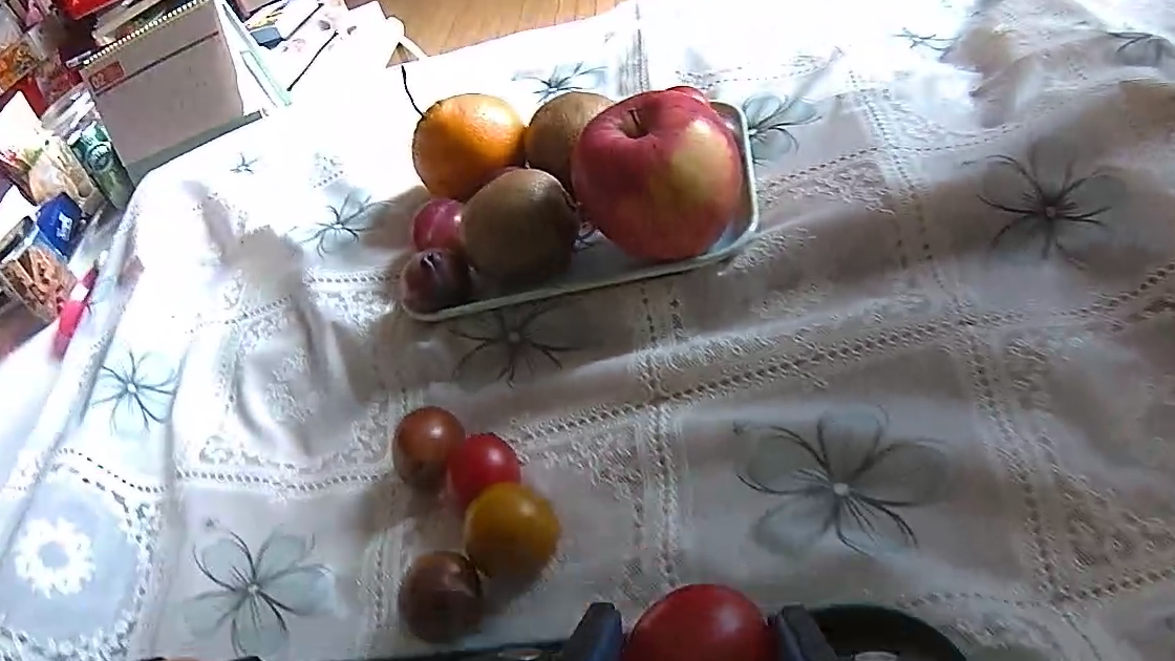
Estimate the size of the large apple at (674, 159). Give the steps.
Actual size ≈ 7.3 cm
Edges: (602, 232), (719, 115)
Apparent size = √((719 - 602)² + (232 - 115)²) = 165 px
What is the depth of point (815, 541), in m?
0.275
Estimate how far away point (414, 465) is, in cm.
32.6
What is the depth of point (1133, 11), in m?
0.418
